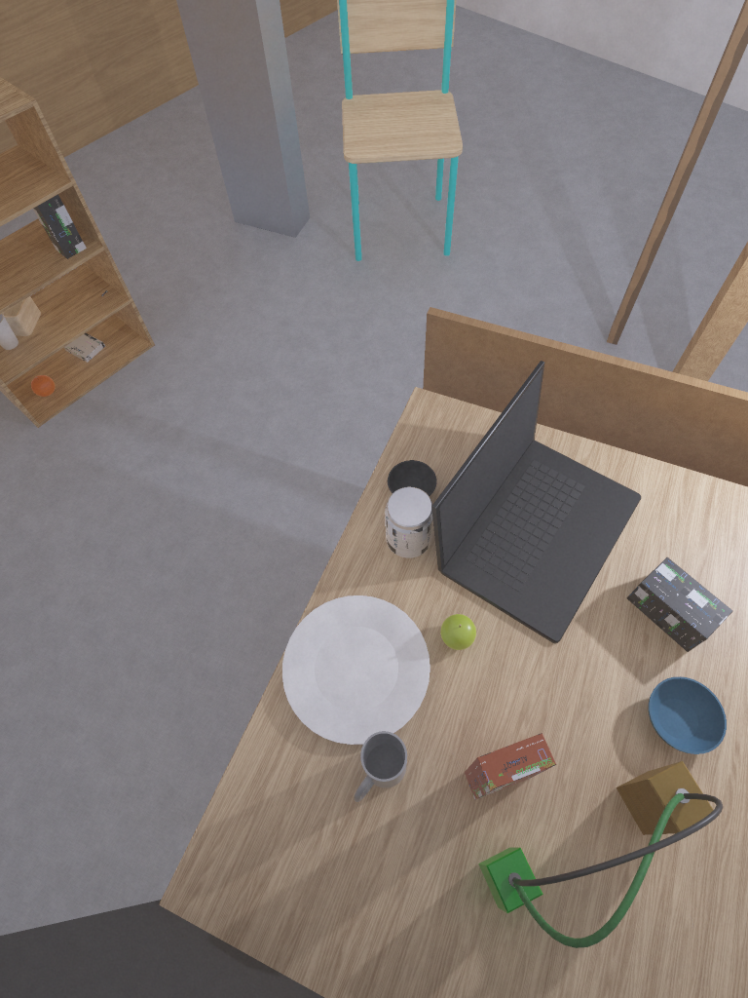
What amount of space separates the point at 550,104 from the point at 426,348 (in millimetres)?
2620

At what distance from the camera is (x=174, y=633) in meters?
1.832

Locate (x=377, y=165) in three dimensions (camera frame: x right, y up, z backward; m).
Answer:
(0.017, 1.619, -2.958)

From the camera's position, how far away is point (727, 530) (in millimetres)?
1140

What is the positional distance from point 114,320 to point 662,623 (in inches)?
91.14

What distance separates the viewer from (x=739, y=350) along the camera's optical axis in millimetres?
2299

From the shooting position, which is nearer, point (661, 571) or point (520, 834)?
point (520, 834)

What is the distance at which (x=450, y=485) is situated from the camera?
0.948m

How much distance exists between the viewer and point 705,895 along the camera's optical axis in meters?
0.863

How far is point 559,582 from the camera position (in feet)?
3.572

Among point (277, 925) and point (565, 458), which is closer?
point (277, 925)

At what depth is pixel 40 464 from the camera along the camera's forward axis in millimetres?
2154

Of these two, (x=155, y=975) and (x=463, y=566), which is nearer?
(x=155, y=975)

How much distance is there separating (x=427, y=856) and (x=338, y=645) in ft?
1.128

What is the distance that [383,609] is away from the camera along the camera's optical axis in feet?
3.520

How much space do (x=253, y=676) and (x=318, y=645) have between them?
31.17 inches

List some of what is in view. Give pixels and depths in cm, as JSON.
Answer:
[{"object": "box", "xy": [679, 604], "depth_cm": 99.5}]

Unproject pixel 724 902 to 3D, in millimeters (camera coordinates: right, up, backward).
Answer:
(493, -568, -857)
